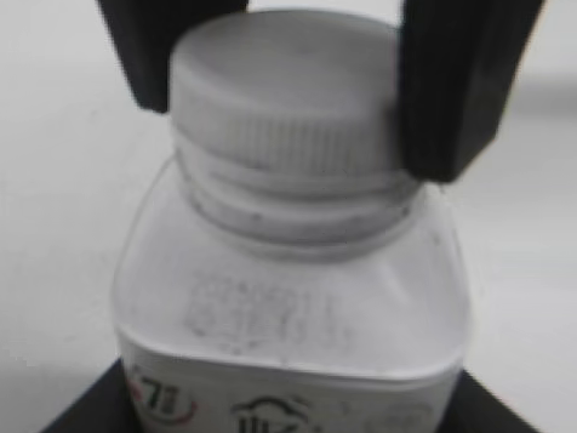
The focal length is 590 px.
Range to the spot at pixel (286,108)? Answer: 70 mm
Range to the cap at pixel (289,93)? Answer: 73 mm
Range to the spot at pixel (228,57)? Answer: 80 mm
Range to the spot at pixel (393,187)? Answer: 77 mm
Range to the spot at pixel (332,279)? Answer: 78 mm
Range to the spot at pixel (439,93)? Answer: 69 mm
